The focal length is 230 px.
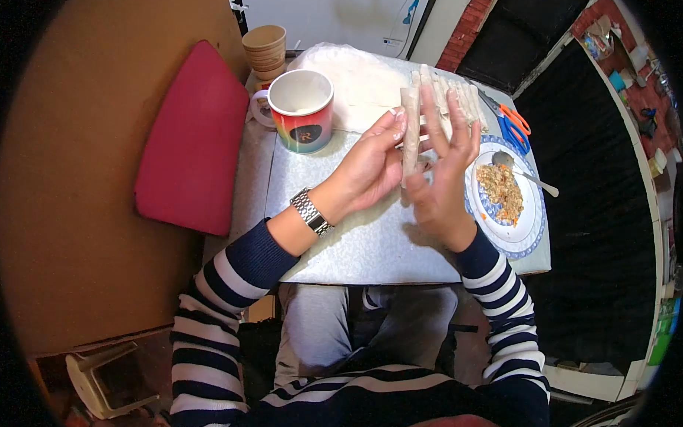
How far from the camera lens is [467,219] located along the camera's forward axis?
23.1cm

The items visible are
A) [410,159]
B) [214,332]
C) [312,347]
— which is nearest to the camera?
[214,332]

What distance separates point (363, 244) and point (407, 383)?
7.67 inches

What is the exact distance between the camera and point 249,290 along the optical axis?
0.747 ft

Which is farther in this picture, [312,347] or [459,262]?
[312,347]

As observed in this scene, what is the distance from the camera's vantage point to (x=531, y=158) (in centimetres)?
35.9

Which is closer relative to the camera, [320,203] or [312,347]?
[320,203]

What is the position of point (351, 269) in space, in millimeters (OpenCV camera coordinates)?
(13, 72, 286)

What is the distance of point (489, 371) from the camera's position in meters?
0.20

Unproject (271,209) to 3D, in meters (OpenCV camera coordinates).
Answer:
(-0.094, -0.006, 0.298)

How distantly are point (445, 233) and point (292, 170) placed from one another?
0.22 metres

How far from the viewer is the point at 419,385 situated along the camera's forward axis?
0.21m

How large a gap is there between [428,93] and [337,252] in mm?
213

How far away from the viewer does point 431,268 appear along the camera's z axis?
0.29 metres

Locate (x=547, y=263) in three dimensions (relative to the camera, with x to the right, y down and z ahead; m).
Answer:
(0.411, 0.099, 0.305)

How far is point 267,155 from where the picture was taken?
1.025 feet

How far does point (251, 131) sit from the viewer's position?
1.051ft

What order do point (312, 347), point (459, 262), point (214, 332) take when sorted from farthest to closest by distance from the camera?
point (312, 347), point (459, 262), point (214, 332)

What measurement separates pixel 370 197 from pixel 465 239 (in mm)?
123

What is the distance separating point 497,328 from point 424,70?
471 millimetres

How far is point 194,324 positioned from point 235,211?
16.0cm

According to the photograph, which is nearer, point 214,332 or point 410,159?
point 214,332

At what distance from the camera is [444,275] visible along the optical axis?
0.29 meters
